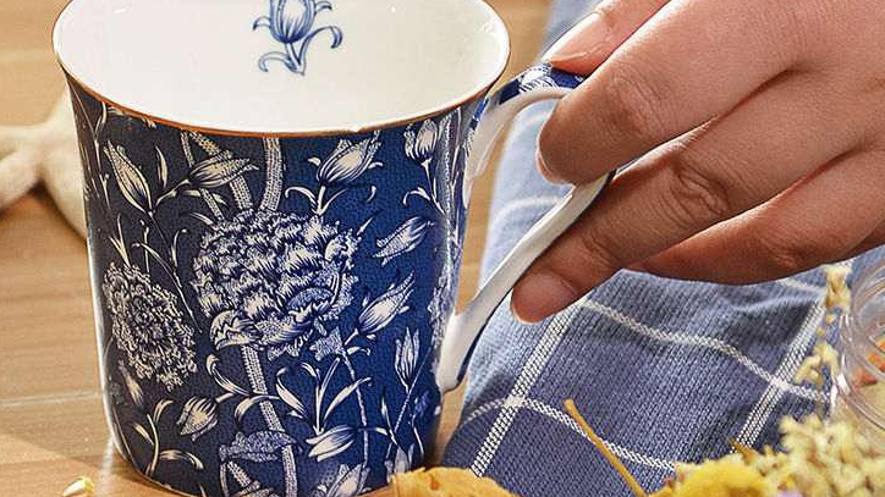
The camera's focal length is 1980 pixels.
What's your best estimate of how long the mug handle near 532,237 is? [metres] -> Looks like 0.067 metres.
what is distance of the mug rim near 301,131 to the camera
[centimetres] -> Approximately 35.6 centimetres.
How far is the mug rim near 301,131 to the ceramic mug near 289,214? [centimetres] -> Roughly 1.6 centimetres.
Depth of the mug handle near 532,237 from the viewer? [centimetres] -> 39.4 centimetres from the camera.
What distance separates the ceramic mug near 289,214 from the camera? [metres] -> 0.362 metres or so.
